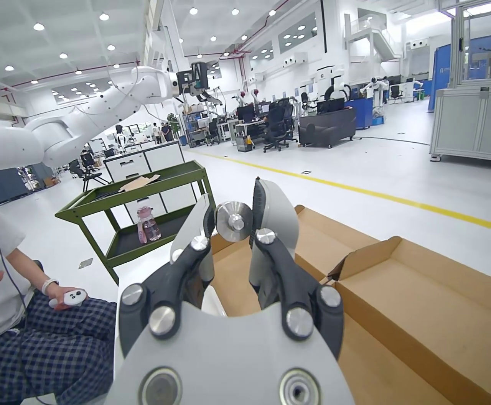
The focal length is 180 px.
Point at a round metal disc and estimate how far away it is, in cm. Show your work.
Location: (227, 224)
Edge pixels: (215, 221), (252, 221)
Apparent span = 252 - 215 = 37 px
Actual span ≈ 2.3 cm
Depth = focal length × actual span / apparent span = 180 × 2.3 / 37 = 11.2 cm
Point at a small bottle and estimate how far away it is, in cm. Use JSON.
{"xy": [147, 224], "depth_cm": 108.9}
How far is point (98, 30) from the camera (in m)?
3.986
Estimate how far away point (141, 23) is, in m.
4.281
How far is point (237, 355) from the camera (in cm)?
5.0
